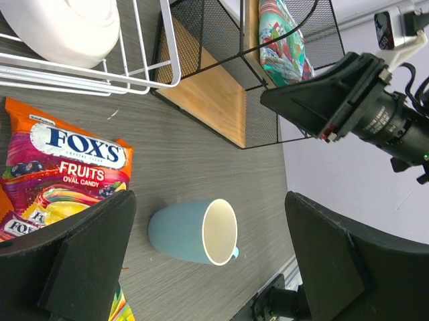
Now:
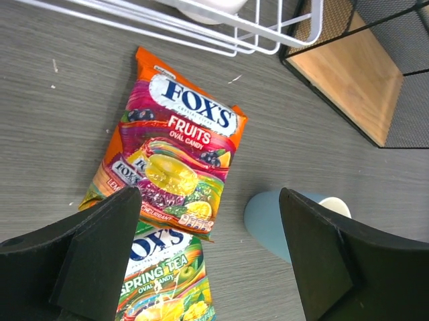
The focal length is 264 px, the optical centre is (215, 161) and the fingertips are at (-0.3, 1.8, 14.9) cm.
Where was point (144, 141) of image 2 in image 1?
[38, 193]
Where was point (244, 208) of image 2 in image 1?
[147, 229]
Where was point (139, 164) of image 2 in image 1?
[37, 217]
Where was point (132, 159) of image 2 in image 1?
[27, 214]
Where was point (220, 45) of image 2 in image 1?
[94, 89]
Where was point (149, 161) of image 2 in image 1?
[47, 211]
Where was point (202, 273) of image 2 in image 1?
[123, 302]
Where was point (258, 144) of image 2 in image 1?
[146, 168]
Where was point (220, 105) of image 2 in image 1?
[106, 142]
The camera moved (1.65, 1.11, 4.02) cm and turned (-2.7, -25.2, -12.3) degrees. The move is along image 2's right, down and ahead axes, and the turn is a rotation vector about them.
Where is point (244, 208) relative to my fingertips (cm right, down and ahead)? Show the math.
Same point in image 1: (147, 229)
Lens distortion: small
With the camera's turn undone = (147, 229) rotated by (2.7, 25.2, 12.3) degrees = (253, 211)
Parallax in x = 253 - 244 = 9 px, too small to triangulate
Estimated depth ≈ 33.6 cm
Right of the camera = (x - centre x) × depth / focal length = (244 - 215) × 33.6 / 264 = 3.7 cm
Down from the camera = (y - centre y) × depth / focal length = (208 - 161) × 33.6 / 264 = 6.0 cm
From the fingertips = (right, down, depth) - fingertips = (3.7, 6.0, 33.6) - (-0.3, 1.8, 14.9) = (4.0, 4.2, 18.7) cm
Between the fingers? no
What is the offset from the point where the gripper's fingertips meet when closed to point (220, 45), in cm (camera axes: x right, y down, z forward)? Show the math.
Same point in image 1: (94, 89)
Lens distortion: small
With the camera's turn undone = (94, 89) rotated by (2.7, 25.2, 12.3) degrees = (234, 71)
Parallax in y = 71 - 45 = 26 px
Pixels from centre = 71 - 161 = -90 px
Depth = (focal length × move down - pixels from centre × move ahead) / parallax = (264 × 1.11 - (-90) × 4.02) / 26 = (293.04 - (-361.8)) / 26 = 654.84 / 26 = 25.2 cm
Right of the camera ≈ 0.5 cm
Down from the camera ≈ -11.3 cm
From the fingertips = (right, down, depth) - fingertips = (0.5, -11.3, 25.2) - (-0.3, 1.8, 14.9) = (0.8, -13.1, 10.3) cm
Between the fingers? no
